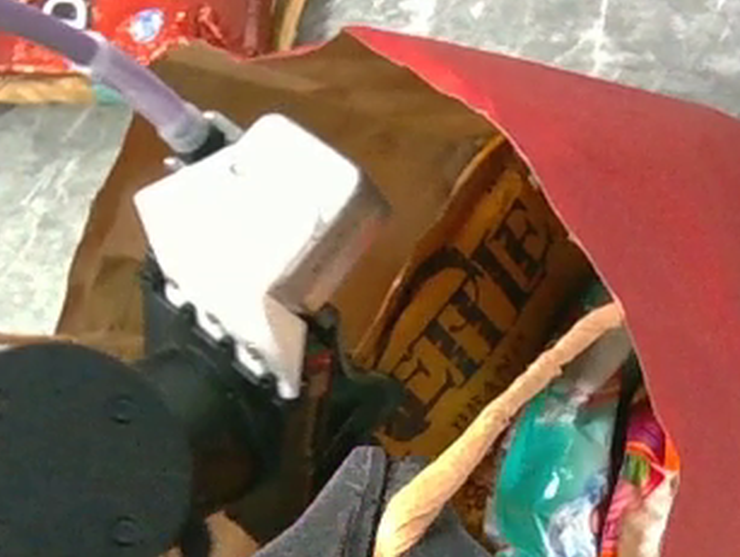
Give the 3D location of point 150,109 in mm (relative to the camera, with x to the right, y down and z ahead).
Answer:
(-56, -43, 251)

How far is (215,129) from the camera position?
272 mm

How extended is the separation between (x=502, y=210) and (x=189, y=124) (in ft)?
0.61

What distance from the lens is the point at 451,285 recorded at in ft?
1.34

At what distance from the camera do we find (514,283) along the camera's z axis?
1.389ft

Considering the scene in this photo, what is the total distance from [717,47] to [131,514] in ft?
1.37

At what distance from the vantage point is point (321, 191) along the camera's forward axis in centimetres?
25.6

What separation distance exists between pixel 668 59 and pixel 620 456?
25.0cm

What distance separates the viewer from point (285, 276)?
0.25m

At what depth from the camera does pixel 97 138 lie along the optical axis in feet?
2.25

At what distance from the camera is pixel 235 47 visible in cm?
60.3

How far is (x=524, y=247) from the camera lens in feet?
1.39

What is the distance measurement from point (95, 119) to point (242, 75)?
39.2 centimetres

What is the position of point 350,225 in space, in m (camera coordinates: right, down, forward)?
(-0.005, -0.014, 0.260)

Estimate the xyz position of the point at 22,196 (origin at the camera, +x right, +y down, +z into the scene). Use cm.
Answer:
(-24.8, -5.8, 70.1)

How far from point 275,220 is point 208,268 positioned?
0.02m

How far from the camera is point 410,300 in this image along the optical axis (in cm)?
40.1

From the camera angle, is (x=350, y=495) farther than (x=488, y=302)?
No

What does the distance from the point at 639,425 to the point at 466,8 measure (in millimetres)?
317
